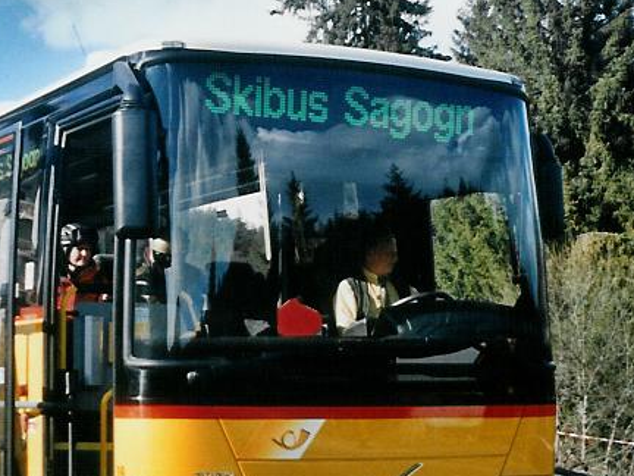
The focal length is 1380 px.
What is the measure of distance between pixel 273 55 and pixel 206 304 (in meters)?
1.36

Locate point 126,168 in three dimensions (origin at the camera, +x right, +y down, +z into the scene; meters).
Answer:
(-0.90, -0.33, 6.53)

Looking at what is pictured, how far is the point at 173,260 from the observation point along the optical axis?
6713 mm

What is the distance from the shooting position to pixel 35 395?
7.67 meters

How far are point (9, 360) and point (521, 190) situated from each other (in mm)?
3093

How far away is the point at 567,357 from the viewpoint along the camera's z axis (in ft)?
80.7

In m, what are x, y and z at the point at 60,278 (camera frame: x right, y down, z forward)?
(-1.43, 0.22, 7.60)

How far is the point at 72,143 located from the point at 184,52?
1.16 m

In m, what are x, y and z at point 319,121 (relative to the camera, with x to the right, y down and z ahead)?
(0.01, -0.60, 7.10)

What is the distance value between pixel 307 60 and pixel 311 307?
1.31m

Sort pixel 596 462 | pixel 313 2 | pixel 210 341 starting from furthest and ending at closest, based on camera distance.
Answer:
pixel 596 462
pixel 313 2
pixel 210 341

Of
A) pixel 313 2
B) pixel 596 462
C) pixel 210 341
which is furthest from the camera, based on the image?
pixel 596 462

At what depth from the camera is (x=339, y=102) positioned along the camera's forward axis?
7186mm

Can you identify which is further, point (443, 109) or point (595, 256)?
point (595, 256)

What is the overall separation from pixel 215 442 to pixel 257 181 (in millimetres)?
1302

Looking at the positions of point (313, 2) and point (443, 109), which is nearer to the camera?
point (443, 109)

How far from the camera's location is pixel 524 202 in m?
7.69

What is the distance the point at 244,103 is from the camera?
6.94 meters

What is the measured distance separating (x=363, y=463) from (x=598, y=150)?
23.9m

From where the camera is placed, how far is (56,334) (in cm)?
757

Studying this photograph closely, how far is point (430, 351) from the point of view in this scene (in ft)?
23.4

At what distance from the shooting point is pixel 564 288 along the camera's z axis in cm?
2243
